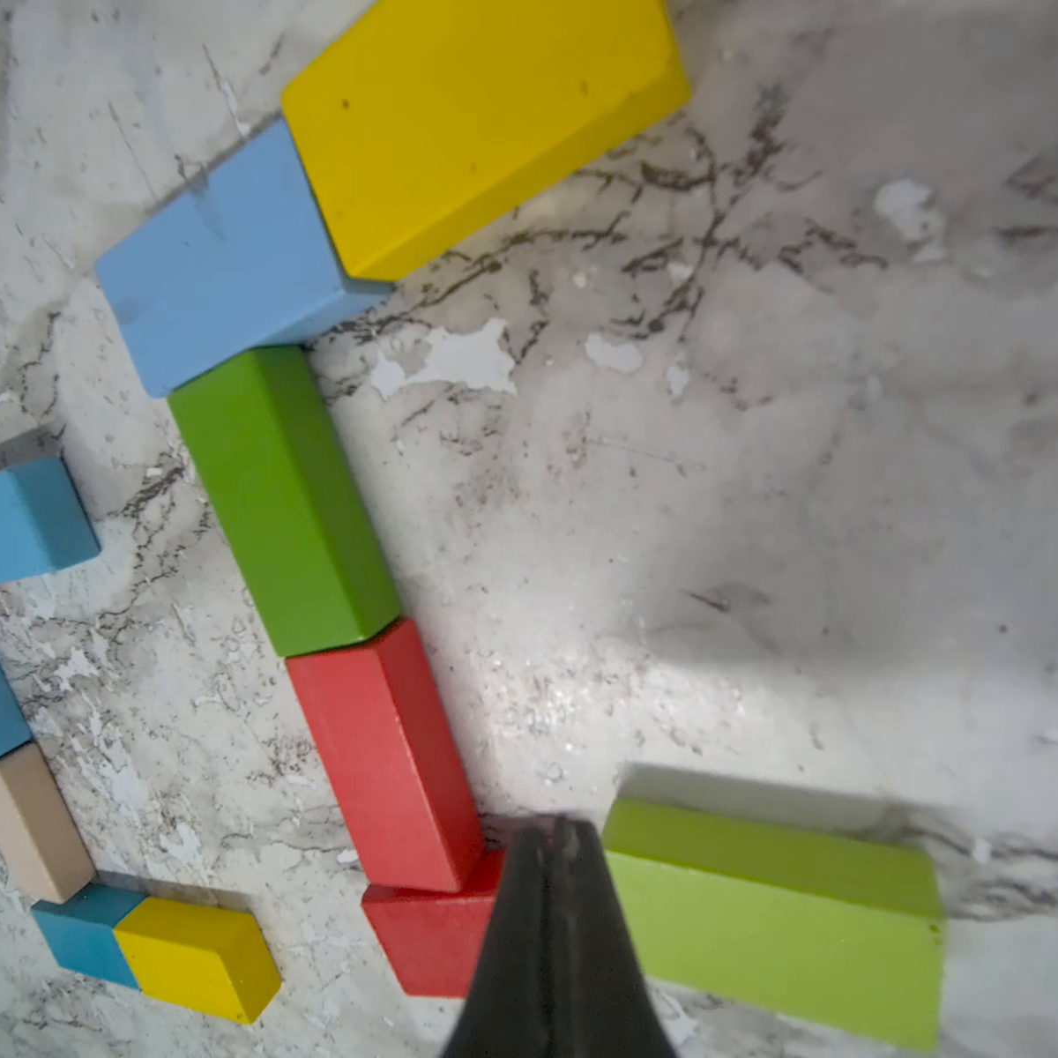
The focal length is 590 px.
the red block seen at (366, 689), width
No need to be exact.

3 centimeters

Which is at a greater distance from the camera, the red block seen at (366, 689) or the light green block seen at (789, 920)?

The red block

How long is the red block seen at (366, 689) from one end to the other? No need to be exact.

6 centimeters

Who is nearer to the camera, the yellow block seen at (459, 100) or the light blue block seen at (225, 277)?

The yellow block

